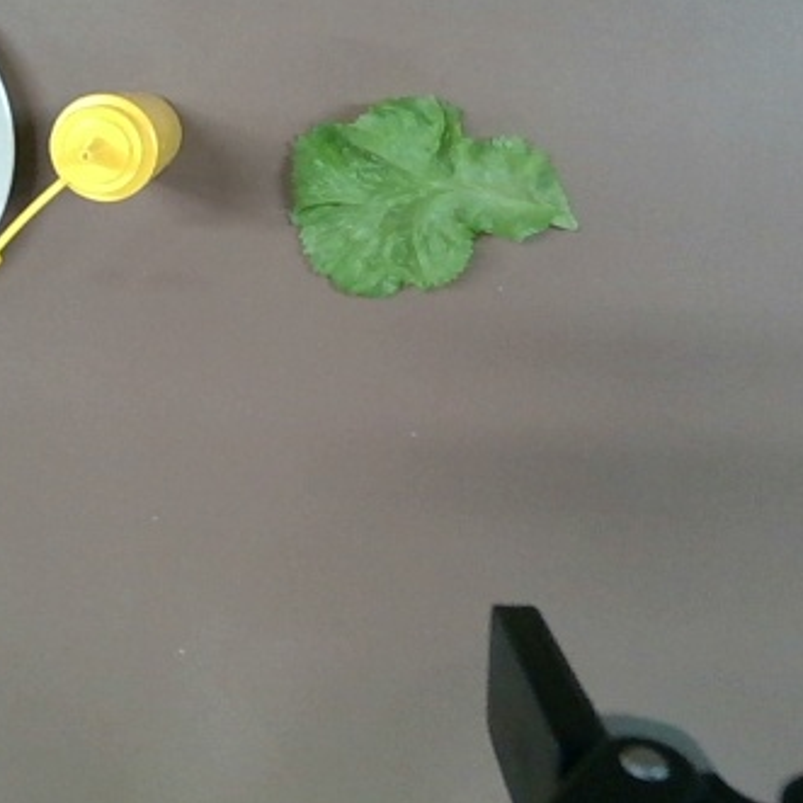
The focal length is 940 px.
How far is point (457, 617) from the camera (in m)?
0.616
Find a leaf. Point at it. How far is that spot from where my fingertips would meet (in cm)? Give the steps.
Where the fingertips would meet: pixel (223, 627), depth ~ 16.4 cm
Leaf: pixel (394, 195), depth ~ 54.9 cm
Ahead = object depth - fingertip depth = 54.9 - 16.4 = 38.5 cm
Right of the fingertips ~ 7.4 cm
Down from the fingertips ~ -11.3 cm
Straight-line distance = sqrt(ahead**2 + right**2 + down**2) = sqrt(38.5**2 + 7.4**2 + (-11.3)**2) = 40.8 cm
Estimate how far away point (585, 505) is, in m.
0.600
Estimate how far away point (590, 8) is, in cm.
53.8
